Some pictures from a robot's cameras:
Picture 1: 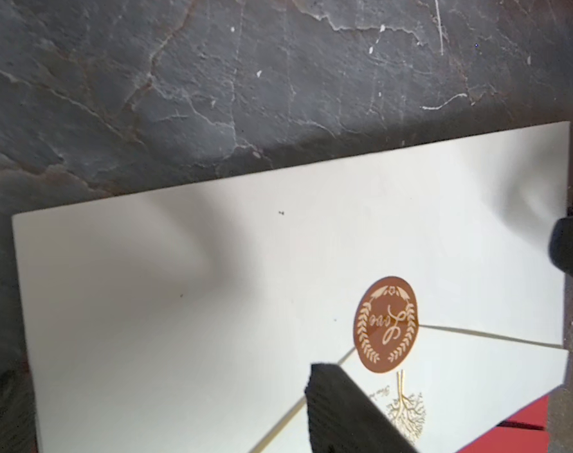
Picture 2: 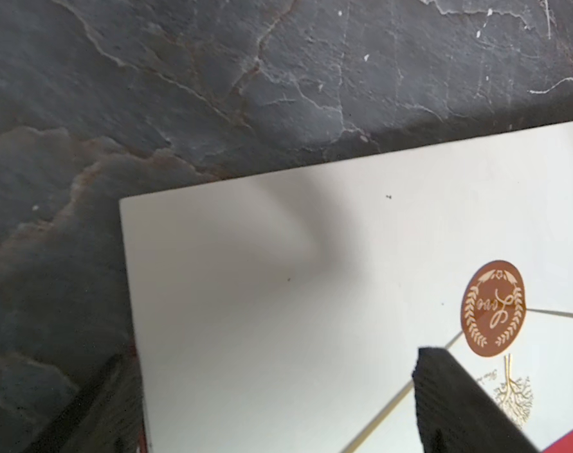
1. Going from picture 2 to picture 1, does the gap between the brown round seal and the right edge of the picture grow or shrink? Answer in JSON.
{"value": "grow"}
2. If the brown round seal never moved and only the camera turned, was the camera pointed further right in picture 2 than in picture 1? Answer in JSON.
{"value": "no"}
